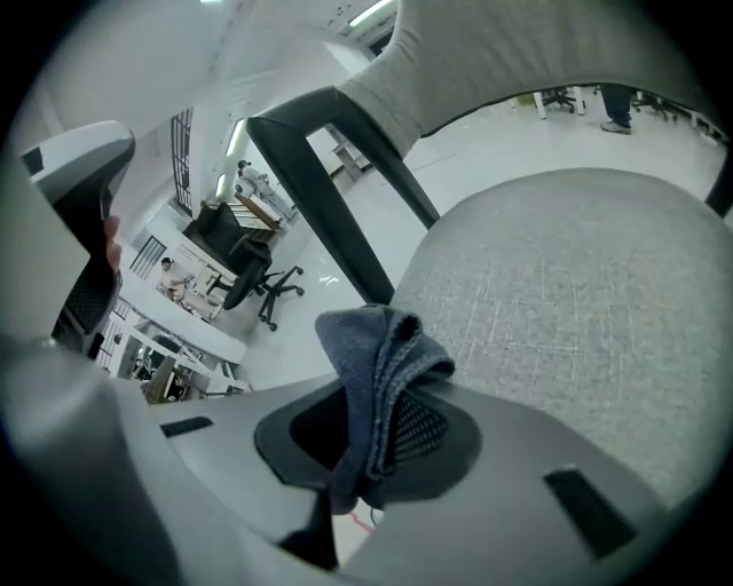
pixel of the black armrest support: (x=320, y=197)
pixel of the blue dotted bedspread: not visible
